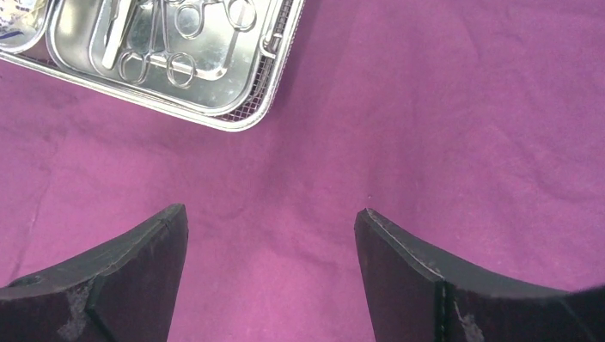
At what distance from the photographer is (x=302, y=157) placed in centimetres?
31.4

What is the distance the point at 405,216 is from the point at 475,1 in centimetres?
18.7

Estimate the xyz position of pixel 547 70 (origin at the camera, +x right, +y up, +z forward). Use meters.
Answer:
(0.201, 0.082, 0.318)

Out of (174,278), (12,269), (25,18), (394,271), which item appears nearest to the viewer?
(394,271)

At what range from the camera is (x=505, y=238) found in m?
0.319

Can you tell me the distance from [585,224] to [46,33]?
1.475 ft

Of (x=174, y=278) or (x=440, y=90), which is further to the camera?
(x=440, y=90)

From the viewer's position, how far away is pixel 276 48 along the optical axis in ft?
0.828

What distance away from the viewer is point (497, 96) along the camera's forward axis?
1.039 ft

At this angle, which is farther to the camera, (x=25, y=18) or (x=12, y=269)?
(x=12, y=269)

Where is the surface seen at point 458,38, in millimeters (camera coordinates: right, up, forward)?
(128, 110, 315)

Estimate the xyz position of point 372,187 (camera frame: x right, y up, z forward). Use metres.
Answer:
(0.058, -0.014, 0.315)

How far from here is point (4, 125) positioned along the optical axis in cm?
30.7

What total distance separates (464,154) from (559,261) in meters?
0.119

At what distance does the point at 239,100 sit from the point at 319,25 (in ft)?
0.349

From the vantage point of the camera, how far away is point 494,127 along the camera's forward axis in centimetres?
31.7

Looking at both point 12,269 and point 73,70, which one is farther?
point 12,269

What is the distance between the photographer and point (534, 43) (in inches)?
12.48

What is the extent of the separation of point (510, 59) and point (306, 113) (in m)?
0.174

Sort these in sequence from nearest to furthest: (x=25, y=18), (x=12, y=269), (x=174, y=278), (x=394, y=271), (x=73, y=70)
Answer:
(x=394, y=271) → (x=174, y=278) → (x=73, y=70) → (x=25, y=18) → (x=12, y=269)

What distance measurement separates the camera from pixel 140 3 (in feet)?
0.994

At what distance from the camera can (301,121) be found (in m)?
0.313

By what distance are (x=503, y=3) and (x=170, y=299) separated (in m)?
0.338
